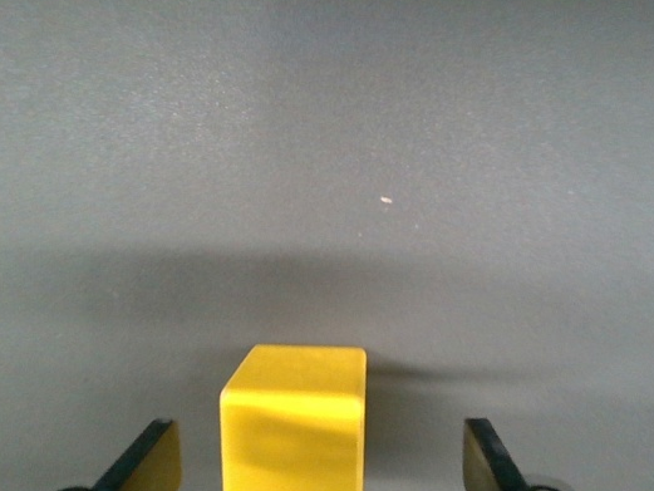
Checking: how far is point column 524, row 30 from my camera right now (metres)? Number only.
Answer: 0.188
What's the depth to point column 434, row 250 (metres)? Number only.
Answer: 0.199
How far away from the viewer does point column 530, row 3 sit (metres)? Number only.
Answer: 0.187
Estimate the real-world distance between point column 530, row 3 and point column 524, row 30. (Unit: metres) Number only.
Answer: 0.010
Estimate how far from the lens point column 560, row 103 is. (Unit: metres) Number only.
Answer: 0.190
